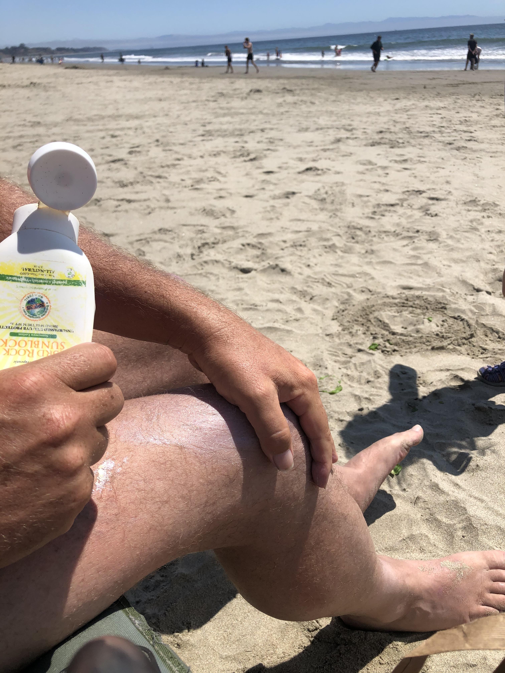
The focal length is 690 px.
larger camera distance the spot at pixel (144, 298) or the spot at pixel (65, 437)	The spot at pixel (144, 298).
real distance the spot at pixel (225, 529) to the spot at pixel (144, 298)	155 millimeters.
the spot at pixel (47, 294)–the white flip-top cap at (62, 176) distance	63 millimeters.
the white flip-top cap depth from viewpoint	357 millimeters.
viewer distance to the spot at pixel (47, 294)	347 millimeters.
